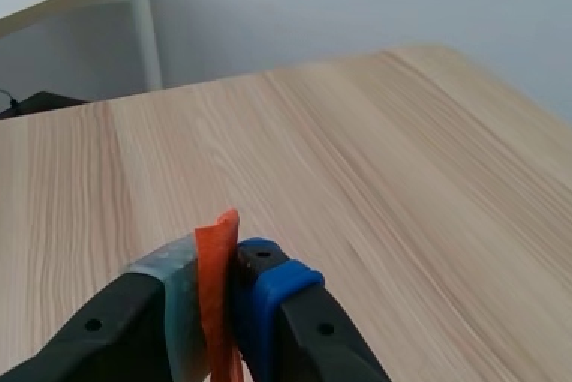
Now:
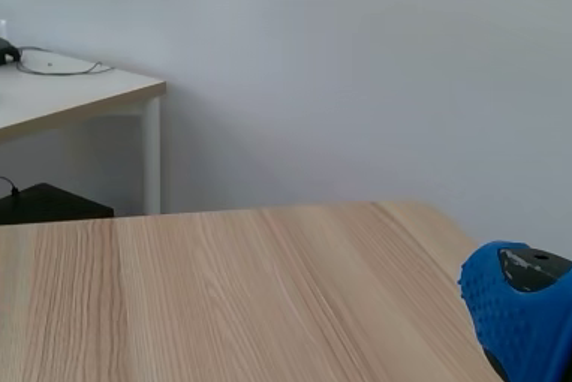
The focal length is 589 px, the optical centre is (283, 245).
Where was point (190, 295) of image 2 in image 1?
[195, 165]
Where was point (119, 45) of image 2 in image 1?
out of view
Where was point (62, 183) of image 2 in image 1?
[62, 89]
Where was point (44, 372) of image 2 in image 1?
[49, 255]
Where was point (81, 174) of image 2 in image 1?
[79, 77]
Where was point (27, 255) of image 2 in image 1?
[21, 147]
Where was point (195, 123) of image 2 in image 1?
[188, 3]
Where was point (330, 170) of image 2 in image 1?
[337, 32]
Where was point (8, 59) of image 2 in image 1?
out of view
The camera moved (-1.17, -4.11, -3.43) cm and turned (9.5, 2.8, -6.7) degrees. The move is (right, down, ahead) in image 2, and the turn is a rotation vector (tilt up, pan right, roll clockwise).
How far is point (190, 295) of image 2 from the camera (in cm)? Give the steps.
Same point in image 1: (195, 165)
Lens distortion: small
Corrected for the turn = (195, 165) rotated by (-9.5, -2.8, 6.7) degrees = (171, 251)
Parallax in y = 251 - 295 = -44 px
Pixels from centre = 251 - 245 = 6 px
Depth = (focal length × move down - pixels from centre × move ahead) / parallax = (589 × (-4.11) - 6 × (-3.43)) / (-44) = (-2420.79 - (-20.58)) / (-44) = -2400.21 / (-44) = 54.6 cm
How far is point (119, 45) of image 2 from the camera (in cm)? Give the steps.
Same point in image 1: out of view, so can't triangulate
Depth ≈ 111.7 cm
